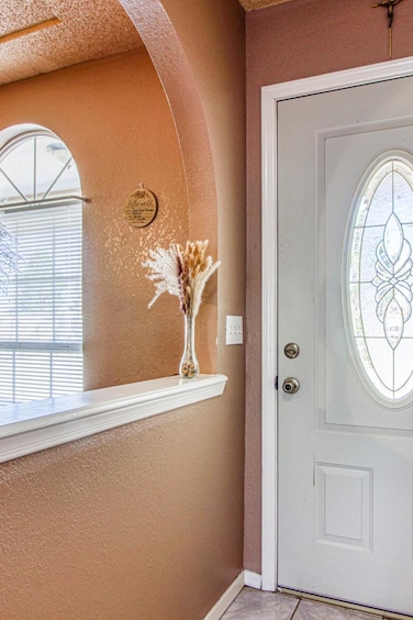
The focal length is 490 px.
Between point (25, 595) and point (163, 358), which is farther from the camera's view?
point (163, 358)

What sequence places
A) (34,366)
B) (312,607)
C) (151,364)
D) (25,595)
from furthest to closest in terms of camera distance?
1. (34,366)
2. (151,364)
3. (312,607)
4. (25,595)

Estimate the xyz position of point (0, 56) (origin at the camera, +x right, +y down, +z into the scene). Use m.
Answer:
(-1.06, -1.30, 2.60)

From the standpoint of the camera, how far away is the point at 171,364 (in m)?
2.35

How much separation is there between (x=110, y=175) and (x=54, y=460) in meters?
1.80

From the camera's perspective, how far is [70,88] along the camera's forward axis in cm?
271

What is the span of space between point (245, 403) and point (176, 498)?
68cm

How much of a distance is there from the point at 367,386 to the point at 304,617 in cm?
98

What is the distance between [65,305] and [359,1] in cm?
207

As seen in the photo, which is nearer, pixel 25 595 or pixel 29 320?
pixel 25 595

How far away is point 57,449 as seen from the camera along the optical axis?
44.7 inches

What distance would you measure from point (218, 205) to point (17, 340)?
5.63ft

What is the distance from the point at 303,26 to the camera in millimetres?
2182

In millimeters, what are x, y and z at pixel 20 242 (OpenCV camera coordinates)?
(-1129, -404, 3001)

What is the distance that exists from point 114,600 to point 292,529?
104cm

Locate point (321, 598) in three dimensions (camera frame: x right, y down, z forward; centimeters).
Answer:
(50, 126, 206)

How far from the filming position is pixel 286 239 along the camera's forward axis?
218 cm

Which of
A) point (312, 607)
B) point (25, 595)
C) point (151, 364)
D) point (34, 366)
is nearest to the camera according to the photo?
point (25, 595)

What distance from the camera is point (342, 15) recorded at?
6.94 feet

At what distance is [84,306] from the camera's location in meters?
2.65

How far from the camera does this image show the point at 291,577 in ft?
6.96

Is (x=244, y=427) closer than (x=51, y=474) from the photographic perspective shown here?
No

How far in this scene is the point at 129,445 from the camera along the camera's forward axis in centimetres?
140
